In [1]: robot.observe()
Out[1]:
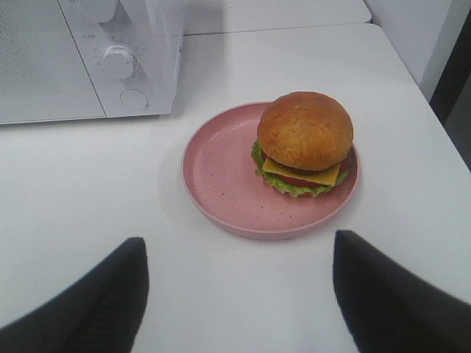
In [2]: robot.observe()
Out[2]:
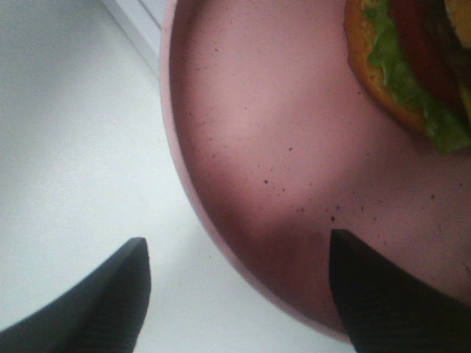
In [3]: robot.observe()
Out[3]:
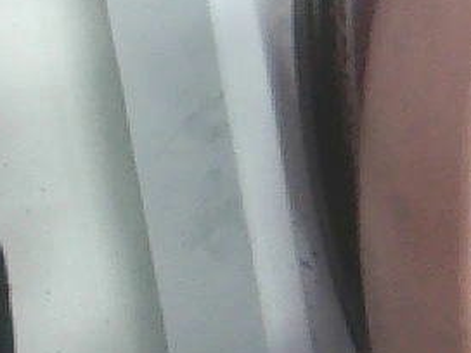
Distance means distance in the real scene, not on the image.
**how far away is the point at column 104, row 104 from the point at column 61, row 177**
1.5 cm.

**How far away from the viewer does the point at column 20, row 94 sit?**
14.3 cm.

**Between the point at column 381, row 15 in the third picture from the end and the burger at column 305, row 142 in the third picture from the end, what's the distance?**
45.7 cm.

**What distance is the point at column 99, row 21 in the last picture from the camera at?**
15.1 cm.

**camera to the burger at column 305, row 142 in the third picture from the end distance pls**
35.7 cm.

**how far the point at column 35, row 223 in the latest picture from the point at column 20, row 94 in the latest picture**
2.2 cm.

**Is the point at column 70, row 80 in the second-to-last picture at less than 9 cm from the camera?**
No.

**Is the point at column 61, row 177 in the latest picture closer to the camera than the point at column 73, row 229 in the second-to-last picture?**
Yes.

